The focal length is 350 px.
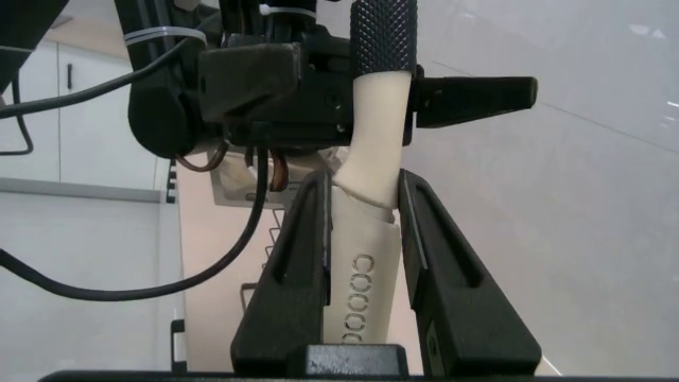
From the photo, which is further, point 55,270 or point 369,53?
point 55,270

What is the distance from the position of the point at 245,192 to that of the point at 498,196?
0.561m

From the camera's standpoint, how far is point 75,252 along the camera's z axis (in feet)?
4.897

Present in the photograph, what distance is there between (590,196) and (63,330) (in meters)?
1.571

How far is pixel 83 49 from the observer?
58.82 inches

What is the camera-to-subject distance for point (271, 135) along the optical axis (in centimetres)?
18.0

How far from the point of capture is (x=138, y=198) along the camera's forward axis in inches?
71.23

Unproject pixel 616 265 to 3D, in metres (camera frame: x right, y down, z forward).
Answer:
(0.441, 0.120, 0.542)

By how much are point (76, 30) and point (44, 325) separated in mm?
1241

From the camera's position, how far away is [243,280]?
22.27 inches

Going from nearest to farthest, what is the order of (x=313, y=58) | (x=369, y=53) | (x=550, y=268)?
(x=369, y=53) < (x=313, y=58) < (x=550, y=268)

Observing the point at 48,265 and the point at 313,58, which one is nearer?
the point at 313,58

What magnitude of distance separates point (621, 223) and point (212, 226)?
0.697m

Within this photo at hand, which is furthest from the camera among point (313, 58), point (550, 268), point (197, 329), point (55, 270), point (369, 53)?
point (55, 270)

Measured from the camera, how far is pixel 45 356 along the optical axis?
110.0cm

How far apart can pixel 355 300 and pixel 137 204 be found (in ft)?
6.754

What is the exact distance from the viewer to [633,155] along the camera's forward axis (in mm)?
534

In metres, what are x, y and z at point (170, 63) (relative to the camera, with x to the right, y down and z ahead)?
(-0.127, -0.096, 0.263)

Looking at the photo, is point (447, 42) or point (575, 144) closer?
point (575, 144)

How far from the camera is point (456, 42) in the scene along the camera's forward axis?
34.05 inches

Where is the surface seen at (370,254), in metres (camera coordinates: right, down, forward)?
(0.011, 0.022, 0.117)

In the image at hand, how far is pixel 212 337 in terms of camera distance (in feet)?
1.502

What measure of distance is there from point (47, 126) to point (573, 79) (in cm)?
202.4
